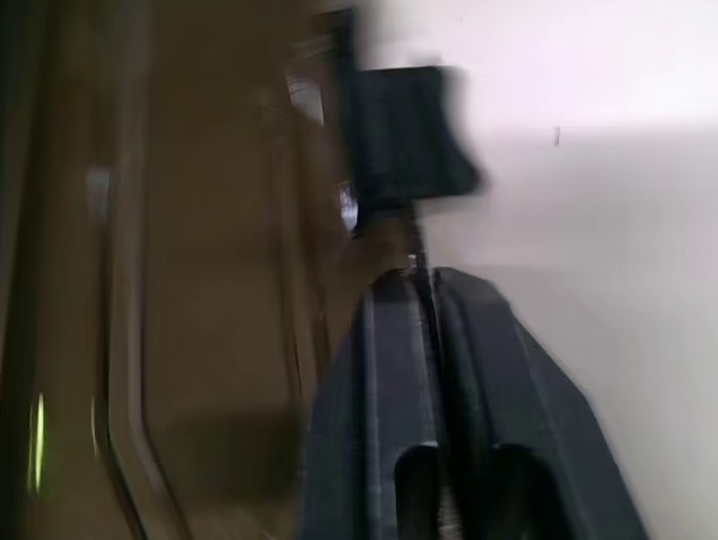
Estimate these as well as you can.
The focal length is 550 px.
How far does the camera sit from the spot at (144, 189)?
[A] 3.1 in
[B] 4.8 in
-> B
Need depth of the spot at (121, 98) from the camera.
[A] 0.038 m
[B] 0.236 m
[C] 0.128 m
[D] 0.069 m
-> C
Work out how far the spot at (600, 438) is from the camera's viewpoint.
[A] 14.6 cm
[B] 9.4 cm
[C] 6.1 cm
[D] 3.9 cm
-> C
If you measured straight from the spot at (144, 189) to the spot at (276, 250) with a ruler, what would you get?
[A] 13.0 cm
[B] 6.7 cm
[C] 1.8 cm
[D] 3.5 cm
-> D
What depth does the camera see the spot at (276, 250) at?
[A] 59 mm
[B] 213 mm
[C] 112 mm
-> C
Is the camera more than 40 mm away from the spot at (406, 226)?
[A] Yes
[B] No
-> A
